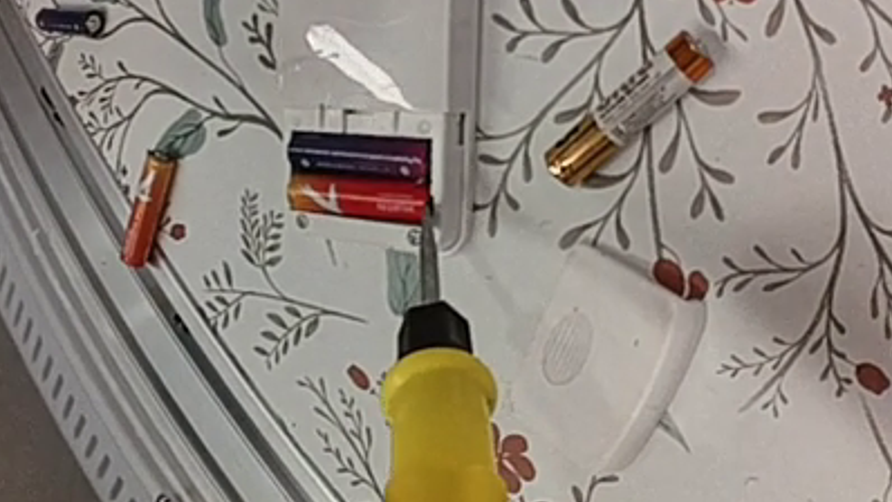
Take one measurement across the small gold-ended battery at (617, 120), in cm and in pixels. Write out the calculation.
Actual span: about 4.3 cm
Edges: (554, 176), (701, 48)
Span in pixels = sqrt((701 - 554)^2 + (176 - 48)^2) = 195 px
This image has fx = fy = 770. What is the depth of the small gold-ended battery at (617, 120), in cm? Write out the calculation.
Depth = focal length * actual span / span in pixels = 770 * 4.3 / 195 = 17.0 cm
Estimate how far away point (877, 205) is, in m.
0.139
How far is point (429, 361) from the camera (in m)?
0.115
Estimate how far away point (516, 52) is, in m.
0.184
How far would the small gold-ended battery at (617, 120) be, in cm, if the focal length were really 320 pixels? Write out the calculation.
Depth = focal length * actual span / span in pixels = 320 * 4.3 / 195 = 7.1 cm
